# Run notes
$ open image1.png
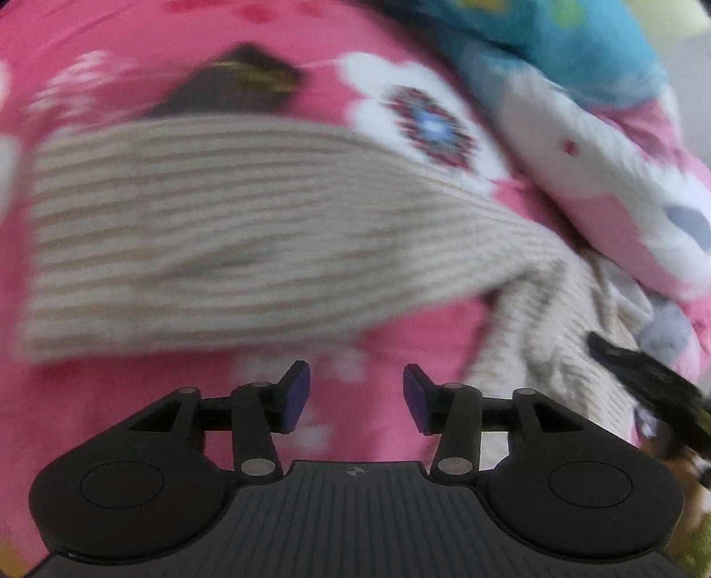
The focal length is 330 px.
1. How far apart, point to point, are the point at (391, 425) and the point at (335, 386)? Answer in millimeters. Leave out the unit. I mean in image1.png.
49
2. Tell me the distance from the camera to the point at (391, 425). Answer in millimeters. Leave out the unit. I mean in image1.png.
209
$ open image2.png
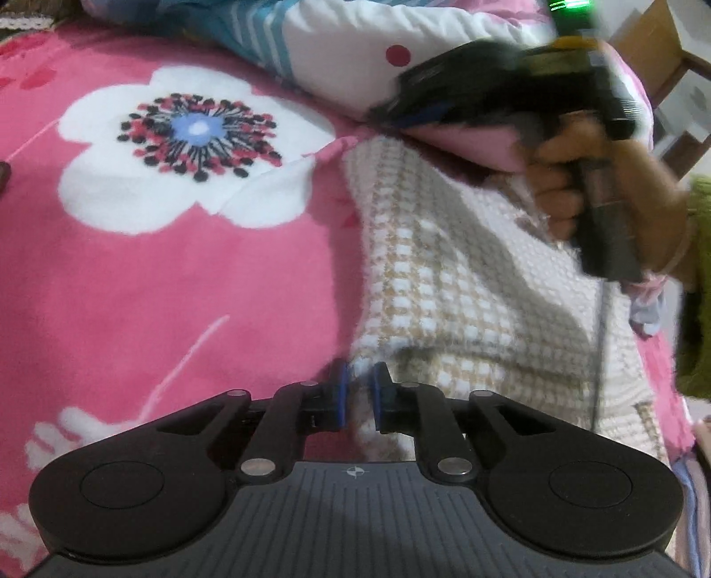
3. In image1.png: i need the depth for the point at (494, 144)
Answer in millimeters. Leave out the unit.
404
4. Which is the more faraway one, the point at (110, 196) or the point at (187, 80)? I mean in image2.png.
point at (187, 80)
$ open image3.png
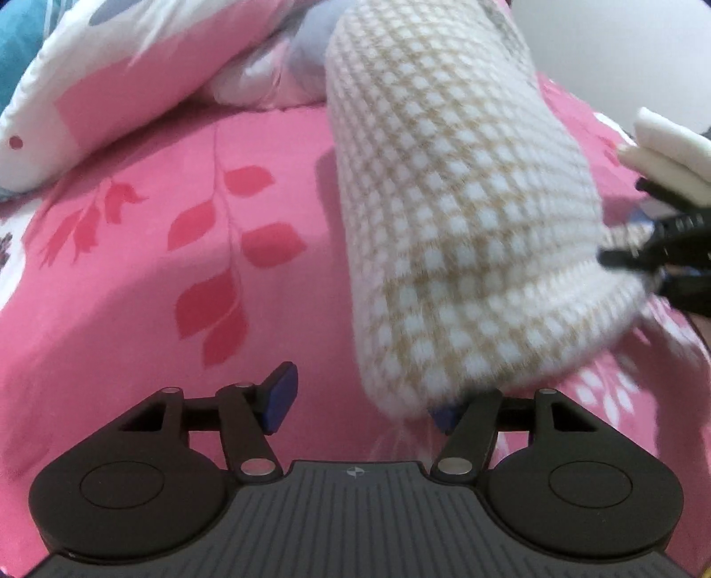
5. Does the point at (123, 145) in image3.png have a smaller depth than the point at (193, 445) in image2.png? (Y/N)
N
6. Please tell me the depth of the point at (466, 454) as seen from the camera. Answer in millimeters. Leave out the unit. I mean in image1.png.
65
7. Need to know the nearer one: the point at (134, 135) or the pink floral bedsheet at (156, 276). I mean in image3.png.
pink floral bedsheet at (156, 276)
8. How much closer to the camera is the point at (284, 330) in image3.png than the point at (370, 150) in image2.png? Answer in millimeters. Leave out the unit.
32
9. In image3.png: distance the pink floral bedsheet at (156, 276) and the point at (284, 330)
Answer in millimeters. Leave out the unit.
116
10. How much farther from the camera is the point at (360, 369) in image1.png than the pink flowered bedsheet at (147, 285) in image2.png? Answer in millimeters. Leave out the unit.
70
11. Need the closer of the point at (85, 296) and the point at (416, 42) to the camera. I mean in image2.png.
point at (85, 296)
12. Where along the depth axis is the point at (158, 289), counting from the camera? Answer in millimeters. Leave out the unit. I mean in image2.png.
142
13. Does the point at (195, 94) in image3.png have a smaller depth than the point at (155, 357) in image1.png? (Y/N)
N
